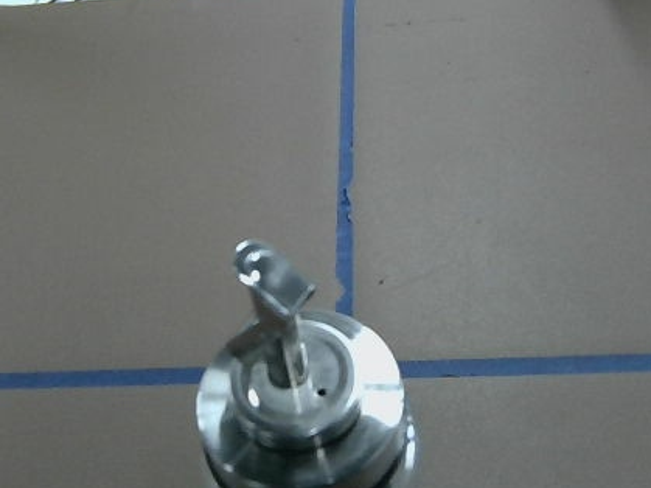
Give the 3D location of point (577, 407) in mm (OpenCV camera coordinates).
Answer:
(120, 78, 347)

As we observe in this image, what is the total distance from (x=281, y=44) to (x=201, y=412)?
17.79 inches

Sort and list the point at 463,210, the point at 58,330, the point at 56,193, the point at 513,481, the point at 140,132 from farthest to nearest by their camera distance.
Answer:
the point at 140,132, the point at 56,193, the point at 463,210, the point at 58,330, the point at 513,481

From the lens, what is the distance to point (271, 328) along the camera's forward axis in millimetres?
153

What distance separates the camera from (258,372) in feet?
0.562

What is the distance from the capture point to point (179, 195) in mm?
470

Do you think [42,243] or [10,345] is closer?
[10,345]

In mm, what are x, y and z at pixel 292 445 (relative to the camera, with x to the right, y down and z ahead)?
(-7, 46, 165)

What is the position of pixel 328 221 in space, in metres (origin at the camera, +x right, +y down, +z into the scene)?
(0.002, -0.014, 0.443)

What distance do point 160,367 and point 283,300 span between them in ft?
0.840

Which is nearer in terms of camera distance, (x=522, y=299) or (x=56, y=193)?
(x=522, y=299)

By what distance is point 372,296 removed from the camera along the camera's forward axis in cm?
40.2

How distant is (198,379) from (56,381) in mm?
77

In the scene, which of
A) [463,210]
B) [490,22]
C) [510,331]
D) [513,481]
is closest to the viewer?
[513,481]

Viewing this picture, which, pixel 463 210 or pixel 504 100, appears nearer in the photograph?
pixel 463 210

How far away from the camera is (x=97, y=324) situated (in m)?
0.405

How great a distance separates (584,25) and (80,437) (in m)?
0.465

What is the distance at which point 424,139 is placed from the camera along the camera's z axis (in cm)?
48.7

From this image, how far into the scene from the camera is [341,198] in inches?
17.97

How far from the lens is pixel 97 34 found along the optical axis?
24.11 inches

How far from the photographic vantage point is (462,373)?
14.36 inches

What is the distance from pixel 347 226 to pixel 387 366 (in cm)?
26.4

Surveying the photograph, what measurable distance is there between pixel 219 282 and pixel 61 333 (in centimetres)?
9.3
